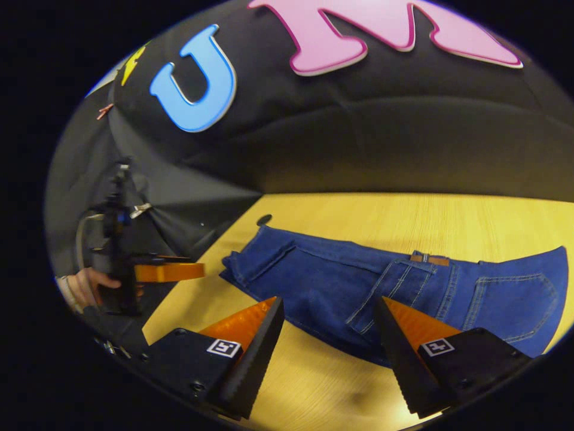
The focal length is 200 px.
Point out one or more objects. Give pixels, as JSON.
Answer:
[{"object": "cuffs", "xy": [246, 260]}, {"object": "folded waist", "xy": [419, 269]}]

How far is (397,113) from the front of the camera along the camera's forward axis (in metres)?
0.222

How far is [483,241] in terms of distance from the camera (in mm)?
205

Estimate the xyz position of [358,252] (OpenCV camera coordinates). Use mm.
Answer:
(134, 80, 337)

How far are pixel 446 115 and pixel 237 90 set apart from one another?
386mm

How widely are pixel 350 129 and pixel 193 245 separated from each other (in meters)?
0.913

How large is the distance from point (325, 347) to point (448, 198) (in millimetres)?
438

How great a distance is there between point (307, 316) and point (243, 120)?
1.506 feet

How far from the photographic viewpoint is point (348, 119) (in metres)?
0.279

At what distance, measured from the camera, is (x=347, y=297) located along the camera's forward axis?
0.270 meters

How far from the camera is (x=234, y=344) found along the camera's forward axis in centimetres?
7.6

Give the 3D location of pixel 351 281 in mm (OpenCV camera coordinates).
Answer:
(107, 129, 294)

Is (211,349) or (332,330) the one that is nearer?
(211,349)

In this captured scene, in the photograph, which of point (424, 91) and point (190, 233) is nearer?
point (424, 91)

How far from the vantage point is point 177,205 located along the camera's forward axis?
0.786 metres

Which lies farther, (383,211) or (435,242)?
(383,211)

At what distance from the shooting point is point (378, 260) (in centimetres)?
29.8

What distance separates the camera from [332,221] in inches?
18.21
